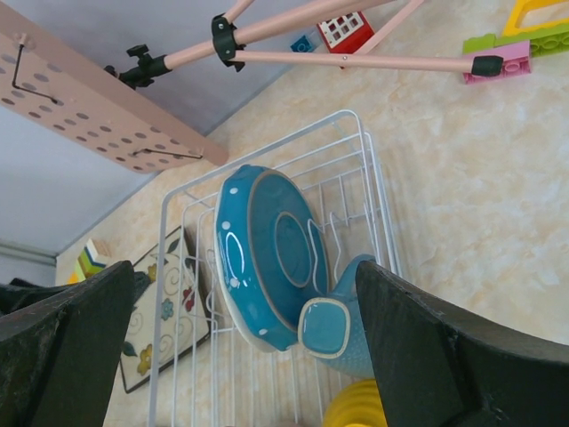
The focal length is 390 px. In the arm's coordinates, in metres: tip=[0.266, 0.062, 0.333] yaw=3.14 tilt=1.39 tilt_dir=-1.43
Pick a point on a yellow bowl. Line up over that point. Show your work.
Yellow bowl: at (356, 409)
Going straight down, the gripper lands at: (454, 354)
Offset right in the picture ~ -0.081 m
Offset up in the picture ~ -0.048 m
Picture right, in the arm's axes = (cos(yaw), sin(yaw)) = (cos(3.14), sin(3.14)) = (-1.000, 0.002)
Picture up, in the arm's axes = (-sin(yaw), cos(yaw)) = (-0.002, -1.000)
Move = offset right * picture right + offset up * picture up = -0.081 * (-1.000, 0.002) + (-0.048) * (-0.002, -1.000) = (0.081, 0.048) m
New position = tip + move = (0.266, 0.062) + (0.081, 0.048) = (0.347, 0.110) m
Distance to move = sqrt(0.081**2 + 0.048**2) = 0.094 m
Lined up before the move (within 0.02 m)? 0.094 >= 0.02, so no
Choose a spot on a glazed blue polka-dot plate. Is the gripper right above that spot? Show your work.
Glazed blue polka-dot plate: at (272, 264)
Going straight down, the gripper lands at: (454, 354)
Offset right in the picture ~ -0.103 m
Offset up in the picture ~ 0.072 m
Picture right, in the arm's axes = (cos(yaw), sin(yaw)) = (cos(3.14), sin(3.14)) = (-1.000, 0.002)
Picture up, in the arm's axes = (-sin(yaw), cos(yaw)) = (-0.002, -1.000)
Move = offset right * picture right + offset up * picture up = -0.103 * (-1.000, 0.002) + 0.072 * (-0.002, -1.000) = (0.103, -0.072) m
New position = tip + move = (0.266, 0.062) + (0.103, -0.072) = (0.369, -0.010) m
Distance to move = sqrt(0.103**2 + (-0.072)**2) = 0.126 m
Lined up (within 0.02 m)? 0.126 >= 0.02, so no
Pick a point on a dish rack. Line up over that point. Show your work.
Dish rack: at (230, 386)
Going straight down, the gripper lands at: (454, 354)
Offset right in the picture ~ -0.291 m
Offset up in the picture ~ -0.017 m
Picture right, in the arm's axes = (cos(yaw), sin(yaw)) = (cos(3.14), sin(3.14)) = (-1.000, 0.002)
Picture up, in the arm's axes = (-sin(yaw), cos(yaw)) = (-0.002, -1.000)
Move = offset right * picture right + offset up * picture up = -0.291 * (-1.000, 0.002) + (-0.017) * (-0.002, -1.000) = (0.291, 0.016) m
New position = tip + move = (0.266, 0.062) + (0.291, 0.016) = (0.557, 0.078) m
Distance to move = sqrt(0.291**2 + 0.016**2) = 0.291 m
Lined up before the move (within 0.02 m)? 0.291 >= 0.02, so no
